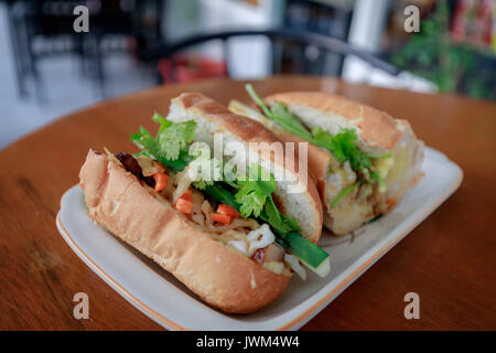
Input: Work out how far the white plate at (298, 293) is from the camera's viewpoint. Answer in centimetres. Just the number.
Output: 38.1
